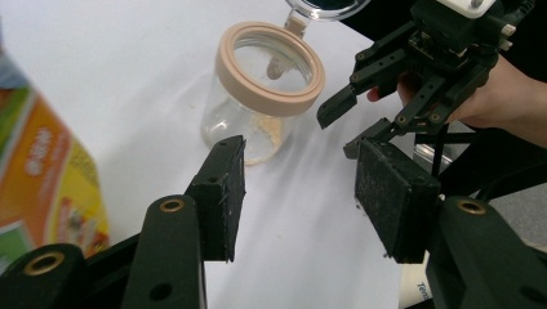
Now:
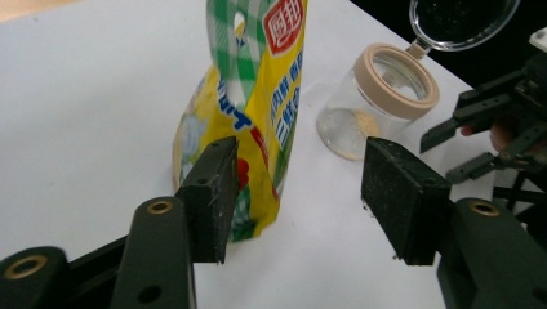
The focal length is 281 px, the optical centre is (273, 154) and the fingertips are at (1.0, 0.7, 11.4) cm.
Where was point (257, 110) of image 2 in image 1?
out of view
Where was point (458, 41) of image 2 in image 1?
[339, 7]
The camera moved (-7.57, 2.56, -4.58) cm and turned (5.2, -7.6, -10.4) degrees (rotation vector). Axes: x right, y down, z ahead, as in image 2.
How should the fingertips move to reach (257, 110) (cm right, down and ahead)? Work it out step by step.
In image 1: out of view, so can't triangulate
Depth ≈ 11.4 cm
Right of the camera = (x - centre x) · depth / focal length = (257 - 273) · 11.4 / 281 = -0.6 cm
Down from the camera = (y - centre y) · depth / focal length = (110 - 154) · 11.4 / 281 = -1.8 cm
Offset = (right, down, depth) - fingertips = (-0.6, -1.8, 11.4) - (1.0, 0.7, 11.4) = (-1.6, -2.5, 0.0) cm
Is that point where the fingertips would close? no
